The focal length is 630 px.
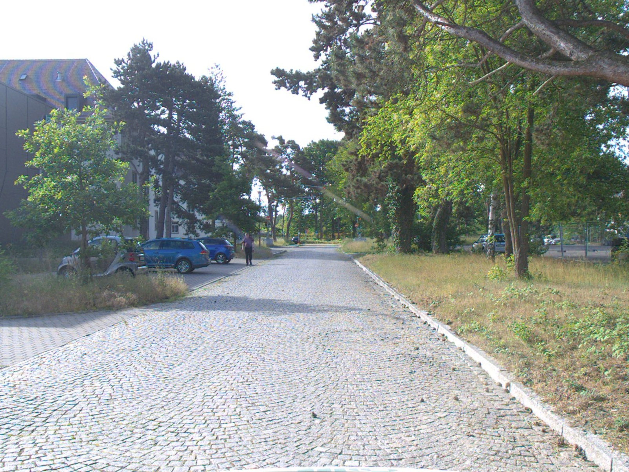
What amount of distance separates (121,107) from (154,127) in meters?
4.77

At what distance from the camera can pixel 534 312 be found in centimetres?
1028

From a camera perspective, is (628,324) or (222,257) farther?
(222,257)

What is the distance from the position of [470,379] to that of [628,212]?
1446 cm

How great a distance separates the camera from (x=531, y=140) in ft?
54.6

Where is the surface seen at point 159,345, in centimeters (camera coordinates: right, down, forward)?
(-223, 149, 909)

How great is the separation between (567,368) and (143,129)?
180 ft

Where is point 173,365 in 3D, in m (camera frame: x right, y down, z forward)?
(-1.69, 1.47, 7.57)

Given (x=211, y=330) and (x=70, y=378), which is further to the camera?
(x=211, y=330)

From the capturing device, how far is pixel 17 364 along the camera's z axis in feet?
26.2

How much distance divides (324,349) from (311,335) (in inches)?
52.2

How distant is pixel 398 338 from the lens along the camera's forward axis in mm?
9718

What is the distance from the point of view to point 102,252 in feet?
59.5

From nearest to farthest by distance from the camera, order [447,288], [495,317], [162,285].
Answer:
[495,317] → [447,288] → [162,285]

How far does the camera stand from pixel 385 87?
13891 mm

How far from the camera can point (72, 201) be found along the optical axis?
52.6ft

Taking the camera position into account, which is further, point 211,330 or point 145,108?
point 145,108

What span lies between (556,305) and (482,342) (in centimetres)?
282

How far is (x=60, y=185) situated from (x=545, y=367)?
13897mm

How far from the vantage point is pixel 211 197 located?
4830 cm

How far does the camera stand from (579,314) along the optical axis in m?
9.83

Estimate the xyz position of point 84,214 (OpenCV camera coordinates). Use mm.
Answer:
(-6165, -537, 17008)

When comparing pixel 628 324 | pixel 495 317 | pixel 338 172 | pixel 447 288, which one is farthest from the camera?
pixel 338 172
